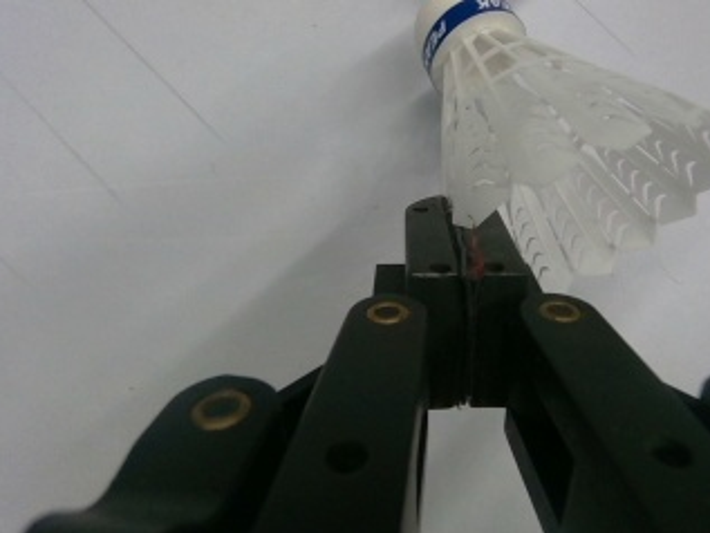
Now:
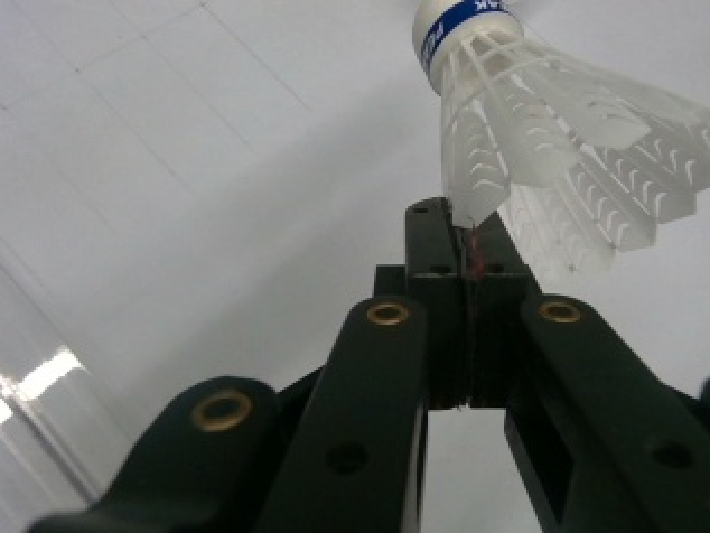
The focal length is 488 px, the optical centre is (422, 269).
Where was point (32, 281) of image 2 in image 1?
out of view
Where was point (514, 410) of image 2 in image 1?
on the gripper
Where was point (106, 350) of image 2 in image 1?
out of view
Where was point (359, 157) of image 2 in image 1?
[286, 208]
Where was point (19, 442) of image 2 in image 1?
out of view
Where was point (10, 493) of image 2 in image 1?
out of view
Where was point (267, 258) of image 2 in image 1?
[137, 383]
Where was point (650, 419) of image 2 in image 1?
on the gripper
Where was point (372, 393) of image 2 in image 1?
on the gripper
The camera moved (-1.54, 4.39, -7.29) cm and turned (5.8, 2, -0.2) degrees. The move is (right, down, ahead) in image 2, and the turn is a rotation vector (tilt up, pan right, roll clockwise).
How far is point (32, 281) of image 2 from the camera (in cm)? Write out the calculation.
Same point in image 1: out of view, so can't triangulate
Estimated depth ≈ 16.9 cm
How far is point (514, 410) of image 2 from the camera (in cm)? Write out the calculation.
Same point in image 1: it moves with the camera, so can't triangulate
Estimated depth ≈ 8.6 cm
